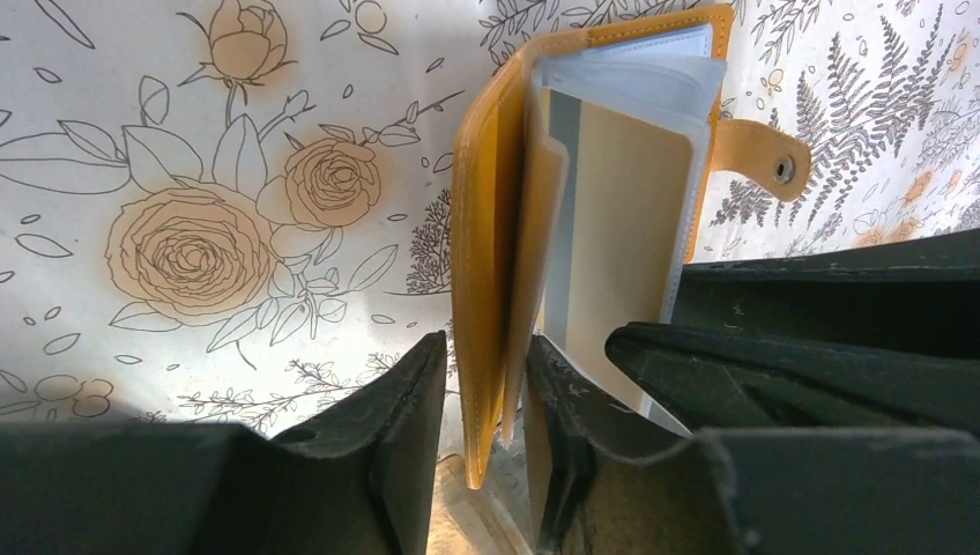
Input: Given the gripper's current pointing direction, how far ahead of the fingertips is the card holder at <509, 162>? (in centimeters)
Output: 1.1 cm
